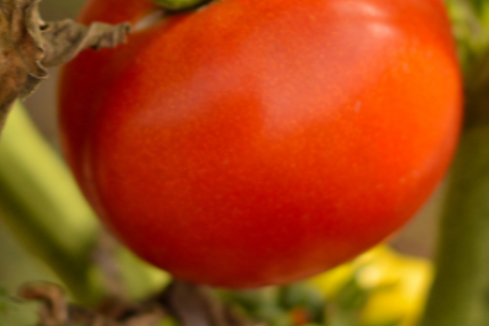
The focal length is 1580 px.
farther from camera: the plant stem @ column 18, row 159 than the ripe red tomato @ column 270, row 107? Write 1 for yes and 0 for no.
1

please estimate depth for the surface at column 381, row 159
Maybe 26 centimeters.

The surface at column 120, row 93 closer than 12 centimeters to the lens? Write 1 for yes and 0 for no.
0

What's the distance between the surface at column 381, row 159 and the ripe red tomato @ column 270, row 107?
Roughly 2 centimeters.

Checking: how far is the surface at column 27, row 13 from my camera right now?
24 centimeters from the camera.

